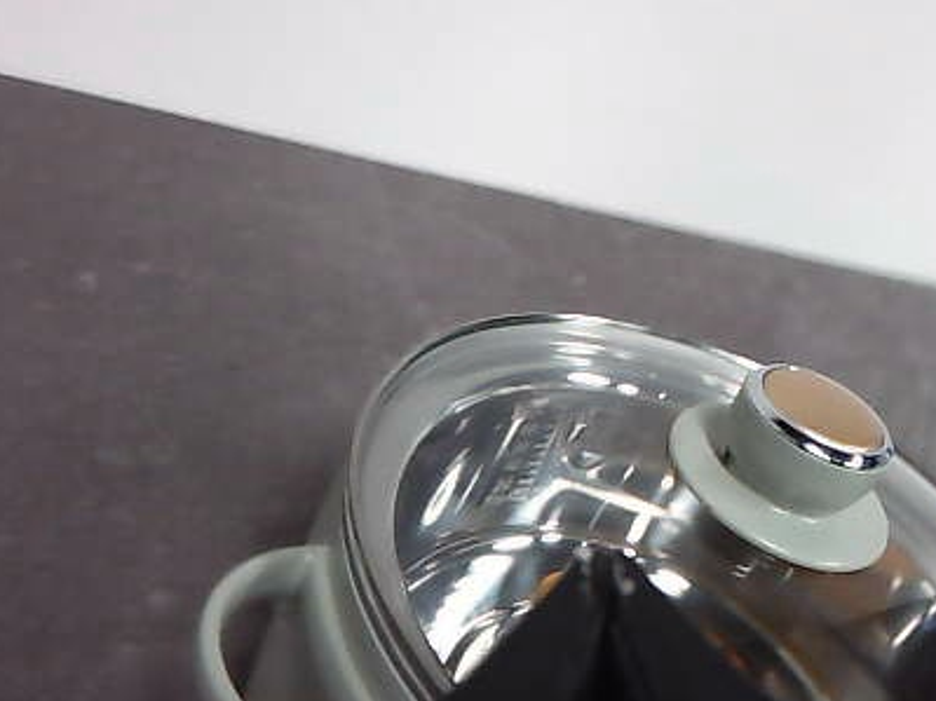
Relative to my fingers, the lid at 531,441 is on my left.
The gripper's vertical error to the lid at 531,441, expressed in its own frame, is 0.09 metres down.
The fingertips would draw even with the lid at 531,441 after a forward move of 0.24 metres.
